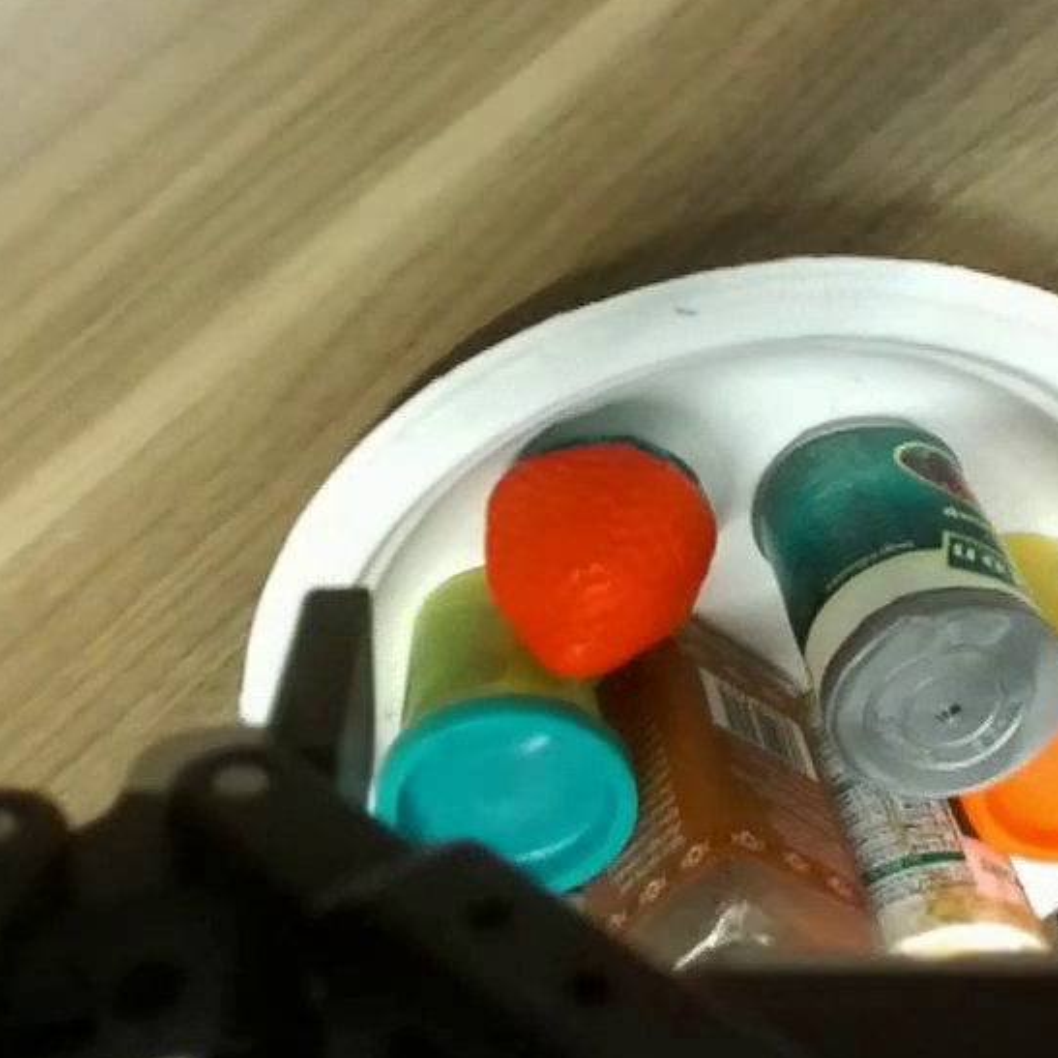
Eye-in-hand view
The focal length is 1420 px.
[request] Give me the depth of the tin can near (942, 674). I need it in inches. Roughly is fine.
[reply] Approximately 9 in.
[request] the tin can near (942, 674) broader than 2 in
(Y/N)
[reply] N.
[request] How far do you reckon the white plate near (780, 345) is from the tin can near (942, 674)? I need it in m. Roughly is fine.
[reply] Approximately 0.07 m.
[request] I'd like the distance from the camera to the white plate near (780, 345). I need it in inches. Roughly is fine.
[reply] Approximately 11 in.
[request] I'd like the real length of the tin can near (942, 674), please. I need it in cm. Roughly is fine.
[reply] Approximately 8 cm.
